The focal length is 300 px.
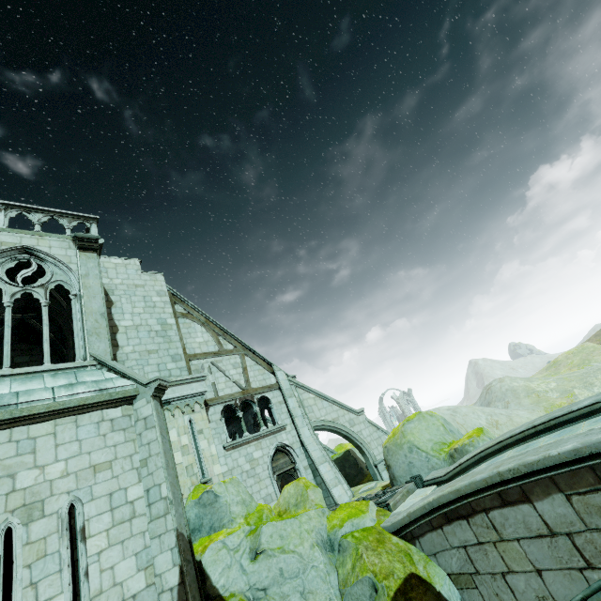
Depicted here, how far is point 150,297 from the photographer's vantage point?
48.0 ft

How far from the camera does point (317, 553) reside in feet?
23.1

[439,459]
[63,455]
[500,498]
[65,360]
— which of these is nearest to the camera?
[500,498]

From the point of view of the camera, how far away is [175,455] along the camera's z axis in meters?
10.9

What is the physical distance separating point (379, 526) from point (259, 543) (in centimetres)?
300

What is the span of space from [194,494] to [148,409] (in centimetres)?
309

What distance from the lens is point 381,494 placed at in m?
11.6

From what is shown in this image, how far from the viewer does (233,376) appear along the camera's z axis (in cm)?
1531

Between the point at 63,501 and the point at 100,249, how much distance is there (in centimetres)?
877

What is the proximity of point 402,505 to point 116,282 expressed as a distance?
574 inches

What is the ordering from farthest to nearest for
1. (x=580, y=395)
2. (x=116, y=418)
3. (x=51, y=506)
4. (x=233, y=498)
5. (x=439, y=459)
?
(x=580, y=395)
(x=439, y=459)
(x=233, y=498)
(x=116, y=418)
(x=51, y=506)

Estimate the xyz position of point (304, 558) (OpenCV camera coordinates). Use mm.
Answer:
(99, 6018, 7016)

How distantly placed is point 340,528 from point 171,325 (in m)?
10.9

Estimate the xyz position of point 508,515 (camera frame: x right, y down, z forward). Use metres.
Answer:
(3.91, 4.03, 5.64)

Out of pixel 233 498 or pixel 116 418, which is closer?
pixel 116 418

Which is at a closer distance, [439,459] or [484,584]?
[484,584]

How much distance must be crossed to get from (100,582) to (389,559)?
235 inches

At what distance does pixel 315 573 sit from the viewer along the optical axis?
6.85 metres

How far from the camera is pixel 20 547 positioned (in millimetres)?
5656

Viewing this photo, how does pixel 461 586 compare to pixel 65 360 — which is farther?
pixel 65 360

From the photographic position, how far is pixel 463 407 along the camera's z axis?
142 feet

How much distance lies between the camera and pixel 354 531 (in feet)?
24.7

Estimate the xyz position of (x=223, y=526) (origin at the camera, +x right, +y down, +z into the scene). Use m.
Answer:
(-2.04, 6.02, 8.01)
